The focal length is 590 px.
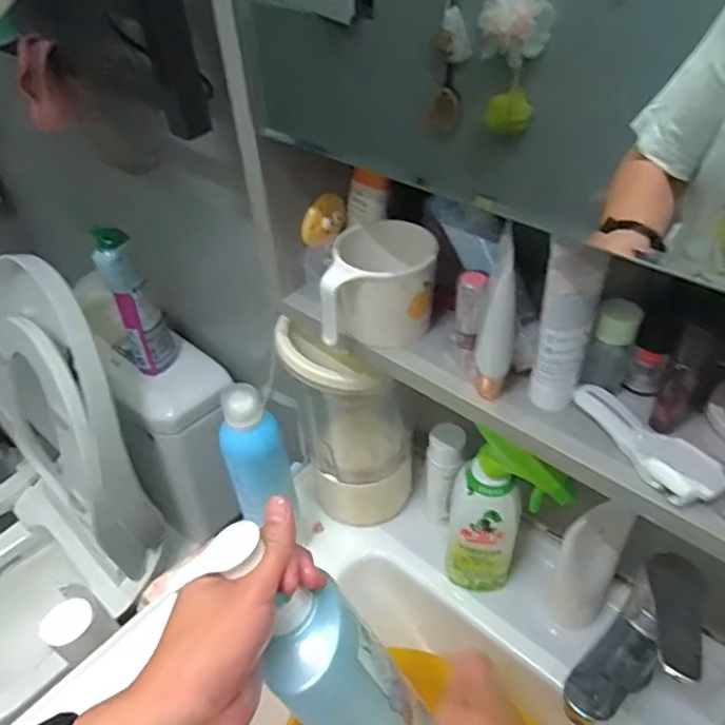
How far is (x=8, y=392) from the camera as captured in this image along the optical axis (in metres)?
1.024

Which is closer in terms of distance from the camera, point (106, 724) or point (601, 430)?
point (106, 724)

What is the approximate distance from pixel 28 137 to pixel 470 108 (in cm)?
127.8

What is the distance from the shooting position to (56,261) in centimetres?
155.0

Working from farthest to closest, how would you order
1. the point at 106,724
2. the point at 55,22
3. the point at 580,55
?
the point at 580,55 > the point at 55,22 > the point at 106,724

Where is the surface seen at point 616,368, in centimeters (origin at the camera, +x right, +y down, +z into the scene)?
(17.2, 0.4, 40.1)

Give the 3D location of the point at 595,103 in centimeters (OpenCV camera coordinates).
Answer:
(64.7, -71.7, 164.8)

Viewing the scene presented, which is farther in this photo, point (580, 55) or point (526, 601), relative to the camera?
point (580, 55)

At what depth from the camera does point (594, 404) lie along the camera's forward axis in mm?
391

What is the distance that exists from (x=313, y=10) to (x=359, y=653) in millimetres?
2147

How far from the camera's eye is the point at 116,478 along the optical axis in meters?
0.962

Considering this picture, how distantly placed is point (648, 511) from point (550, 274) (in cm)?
16.0

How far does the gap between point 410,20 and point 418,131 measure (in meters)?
0.399

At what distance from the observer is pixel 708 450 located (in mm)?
374

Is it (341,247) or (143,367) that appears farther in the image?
(143,367)

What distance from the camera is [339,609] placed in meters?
0.371

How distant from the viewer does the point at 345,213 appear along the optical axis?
514 millimetres

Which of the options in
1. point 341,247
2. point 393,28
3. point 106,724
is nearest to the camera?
point 106,724

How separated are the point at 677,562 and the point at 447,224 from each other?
12.32 inches

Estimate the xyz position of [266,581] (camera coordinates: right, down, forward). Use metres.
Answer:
(-0.053, 0.121, 0.329)

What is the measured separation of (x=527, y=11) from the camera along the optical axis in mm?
1525

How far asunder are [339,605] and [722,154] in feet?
1.968

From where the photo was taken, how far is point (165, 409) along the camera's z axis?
0.978 m
